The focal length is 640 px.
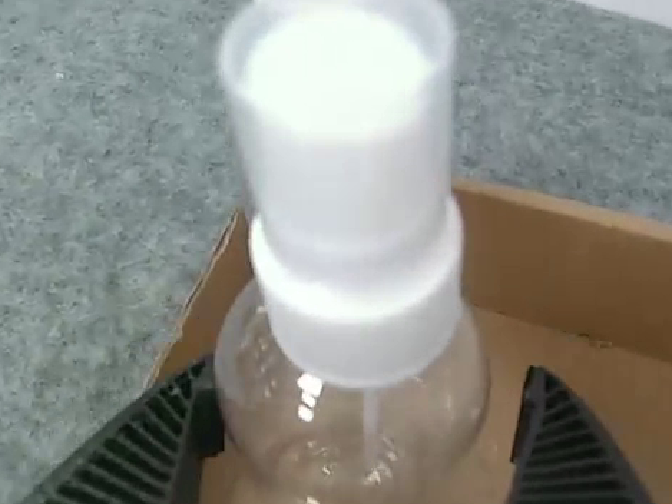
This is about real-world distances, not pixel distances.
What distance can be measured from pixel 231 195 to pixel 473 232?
0.316 ft

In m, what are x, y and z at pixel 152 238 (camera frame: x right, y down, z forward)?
(-0.063, -0.005, 0.221)

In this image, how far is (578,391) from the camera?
7.45 inches

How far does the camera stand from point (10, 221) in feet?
0.73

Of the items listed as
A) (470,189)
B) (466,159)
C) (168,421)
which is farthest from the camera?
(466,159)

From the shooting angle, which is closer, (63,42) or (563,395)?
(563,395)

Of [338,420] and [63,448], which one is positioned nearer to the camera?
[338,420]

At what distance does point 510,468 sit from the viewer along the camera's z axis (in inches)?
7.02

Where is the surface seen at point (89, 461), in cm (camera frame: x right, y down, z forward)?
(-3.7, 3.1, 9.5)

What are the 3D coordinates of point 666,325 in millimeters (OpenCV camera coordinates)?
(88, 20, 177)

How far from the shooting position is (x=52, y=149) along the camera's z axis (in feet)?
0.80

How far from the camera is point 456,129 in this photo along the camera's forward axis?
253 mm

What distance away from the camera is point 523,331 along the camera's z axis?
0.20m

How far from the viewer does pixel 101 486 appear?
0.09 m

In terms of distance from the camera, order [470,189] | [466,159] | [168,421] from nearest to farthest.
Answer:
[168,421], [470,189], [466,159]

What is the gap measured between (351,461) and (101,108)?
198 millimetres

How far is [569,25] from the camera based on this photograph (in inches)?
11.34

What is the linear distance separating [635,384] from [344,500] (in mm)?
115

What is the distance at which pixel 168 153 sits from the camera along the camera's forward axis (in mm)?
243

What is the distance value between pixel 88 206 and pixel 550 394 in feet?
0.57

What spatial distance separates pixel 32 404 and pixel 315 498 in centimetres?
11.4

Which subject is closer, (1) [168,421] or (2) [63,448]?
(1) [168,421]
